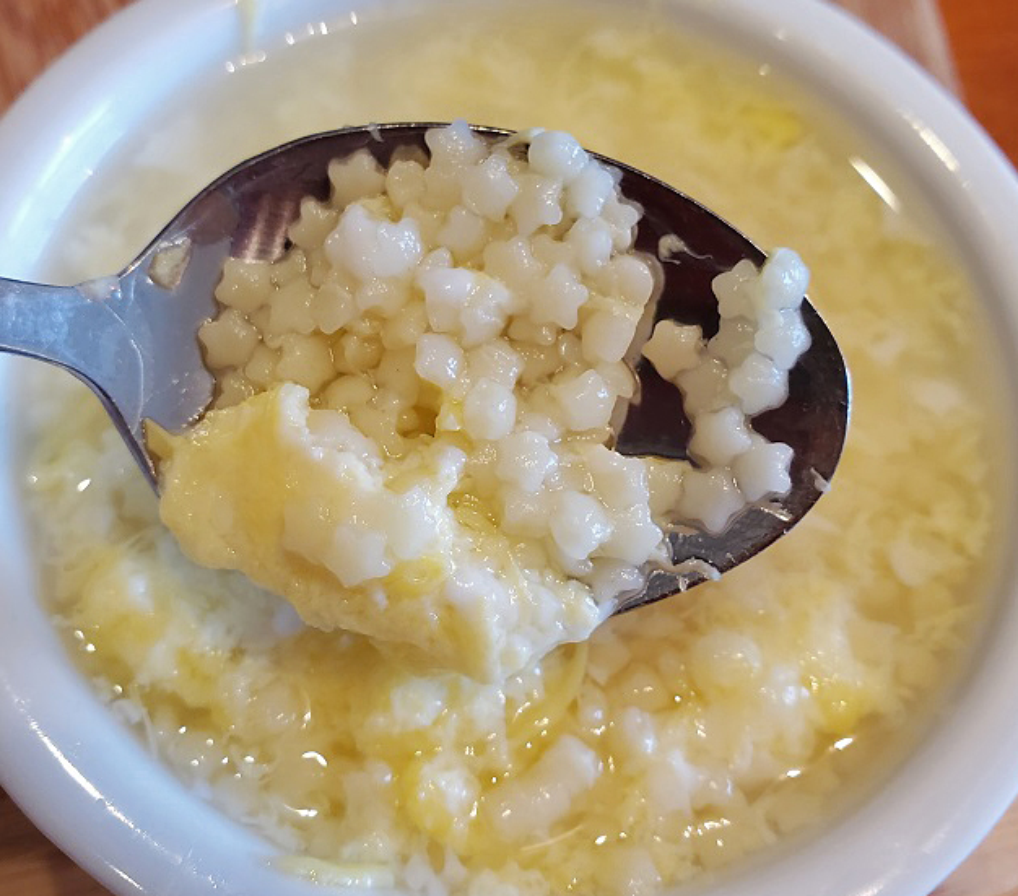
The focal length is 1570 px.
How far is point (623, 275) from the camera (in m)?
0.147
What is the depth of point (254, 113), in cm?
17.4
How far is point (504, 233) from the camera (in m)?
0.147
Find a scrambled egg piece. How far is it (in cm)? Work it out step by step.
Location: (361, 537)
Edges: (153, 433), (582, 638)
Span in the image = sqrt((582 - 153)^2 + (638 - 433)^2) = 475 px
Real span: about 4.1 cm
Depth = focal length * real span / span in the image = 1570 * 4.1 / 475 = 13.6 cm
